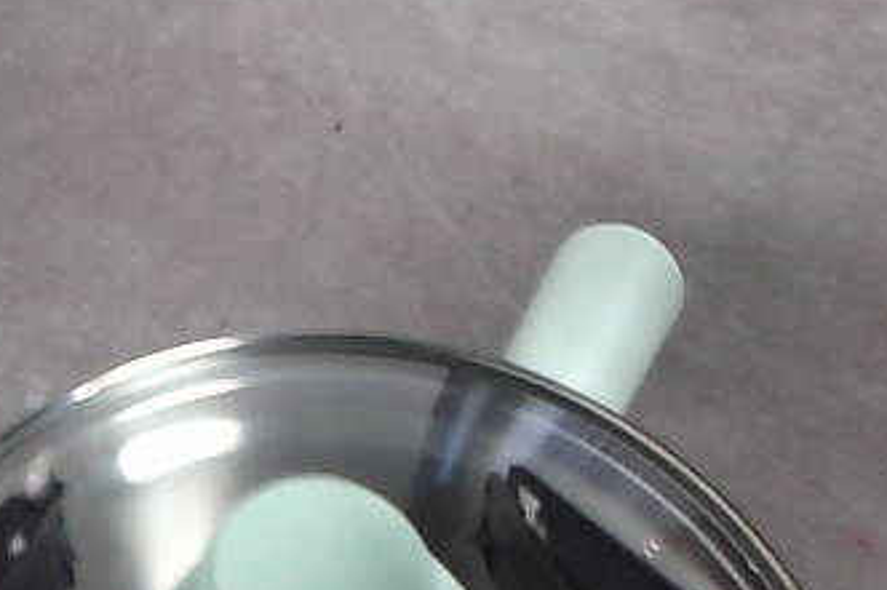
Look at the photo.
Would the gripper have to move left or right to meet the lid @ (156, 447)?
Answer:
Hmm, left.
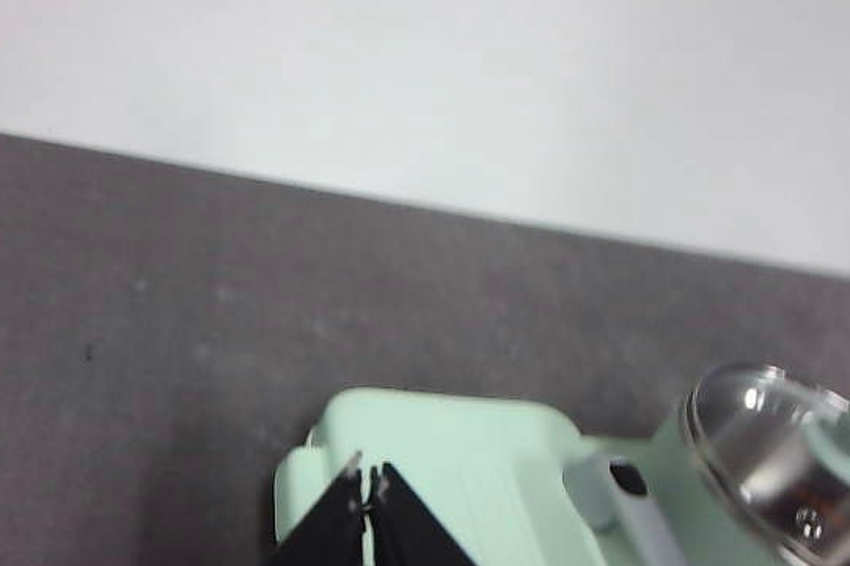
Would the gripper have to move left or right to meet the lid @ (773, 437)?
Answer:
Hmm, right.
